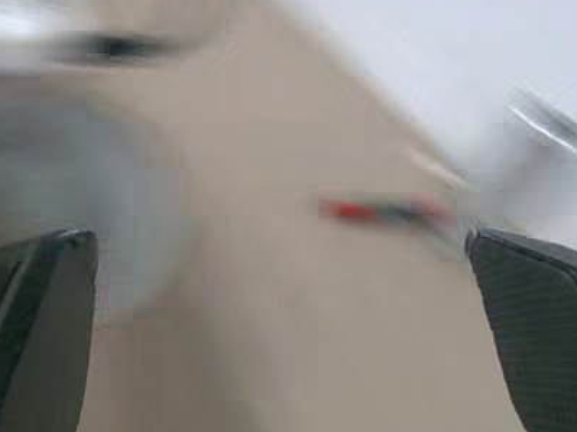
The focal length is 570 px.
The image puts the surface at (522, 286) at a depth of 8.9cm.
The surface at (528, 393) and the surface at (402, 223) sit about 40.8cm from each other.
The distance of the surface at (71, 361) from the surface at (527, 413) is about 6.8cm.
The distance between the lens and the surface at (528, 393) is 9.0cm.
